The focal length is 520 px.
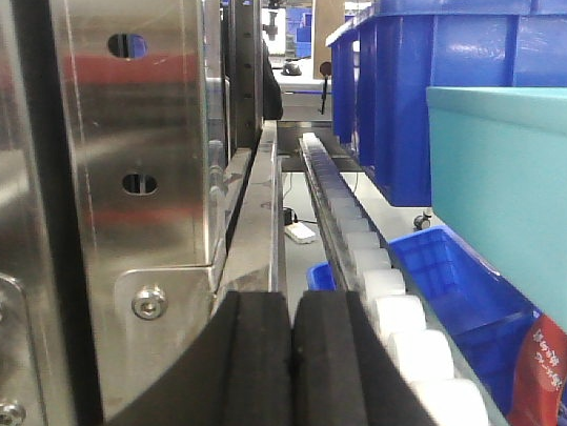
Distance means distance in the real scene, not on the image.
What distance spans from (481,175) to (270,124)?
62.8 centimetres

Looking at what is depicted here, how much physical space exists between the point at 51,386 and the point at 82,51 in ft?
0.464

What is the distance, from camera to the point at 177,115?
18.4 cm

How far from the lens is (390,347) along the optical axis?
11.15 inches

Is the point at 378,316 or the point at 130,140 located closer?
the point at 130,140

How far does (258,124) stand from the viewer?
2.768 ft

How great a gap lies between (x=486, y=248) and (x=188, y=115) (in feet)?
0.669

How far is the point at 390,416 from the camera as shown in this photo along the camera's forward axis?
74mm

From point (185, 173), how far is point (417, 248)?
39.22 inches

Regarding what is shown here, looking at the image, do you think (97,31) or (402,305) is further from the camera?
(402,305)

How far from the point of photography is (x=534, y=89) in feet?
1.262

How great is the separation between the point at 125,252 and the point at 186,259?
24mm

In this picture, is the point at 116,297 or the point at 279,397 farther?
the point at 116,297

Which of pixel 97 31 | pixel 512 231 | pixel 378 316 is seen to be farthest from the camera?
pixel 378 316

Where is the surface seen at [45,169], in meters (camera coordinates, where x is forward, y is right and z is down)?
(0.194, -0.089, -0.016)

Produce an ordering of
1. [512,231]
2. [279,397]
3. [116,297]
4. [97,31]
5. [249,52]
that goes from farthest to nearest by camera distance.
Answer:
[249,52]
[512,231]
[116,297]
[97,31]
[279,397]

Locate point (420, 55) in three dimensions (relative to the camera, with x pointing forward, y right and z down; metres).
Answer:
(0.396, 0.106, -0.122)

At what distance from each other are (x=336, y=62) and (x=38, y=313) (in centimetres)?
66.0

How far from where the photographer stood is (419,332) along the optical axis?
0.970 ft

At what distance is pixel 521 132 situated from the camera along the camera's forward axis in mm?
251

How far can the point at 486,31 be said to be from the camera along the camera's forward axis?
0.394 metres

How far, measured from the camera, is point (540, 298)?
0.247 m

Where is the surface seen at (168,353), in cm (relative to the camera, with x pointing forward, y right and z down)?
(22.5, -4.9, 5.9)
